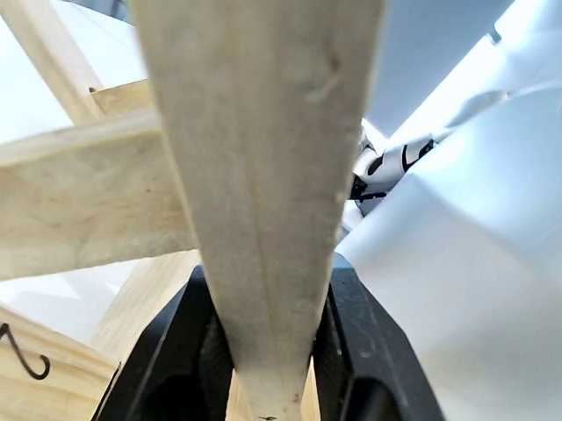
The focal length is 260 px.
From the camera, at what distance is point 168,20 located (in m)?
0.031

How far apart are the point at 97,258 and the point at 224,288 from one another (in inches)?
1.55

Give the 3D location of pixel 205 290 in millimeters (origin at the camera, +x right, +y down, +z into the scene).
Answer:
(-19, 15, 66)

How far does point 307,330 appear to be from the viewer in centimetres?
6.3

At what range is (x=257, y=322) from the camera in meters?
0.061

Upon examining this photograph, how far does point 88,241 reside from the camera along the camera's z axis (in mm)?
67

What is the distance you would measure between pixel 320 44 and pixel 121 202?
0.173 feet

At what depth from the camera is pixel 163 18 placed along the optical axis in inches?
1.20

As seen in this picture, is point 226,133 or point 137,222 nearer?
point 226,133

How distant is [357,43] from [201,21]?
0.018 m

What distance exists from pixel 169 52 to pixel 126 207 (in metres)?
0.040

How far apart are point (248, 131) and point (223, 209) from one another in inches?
0.54

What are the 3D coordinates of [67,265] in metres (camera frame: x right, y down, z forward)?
(-0.056, 0.009, 0.070)

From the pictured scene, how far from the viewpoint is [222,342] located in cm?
6.5

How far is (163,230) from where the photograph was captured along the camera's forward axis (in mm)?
65

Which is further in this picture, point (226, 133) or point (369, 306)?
point (369, 306)

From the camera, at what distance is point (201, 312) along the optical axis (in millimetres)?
61

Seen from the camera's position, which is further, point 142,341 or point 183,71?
point 142,341

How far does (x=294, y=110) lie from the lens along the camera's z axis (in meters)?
0.035

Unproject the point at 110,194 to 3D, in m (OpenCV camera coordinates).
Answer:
(-0.038, -0.008, 0.060)

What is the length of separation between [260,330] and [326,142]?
0.148ft
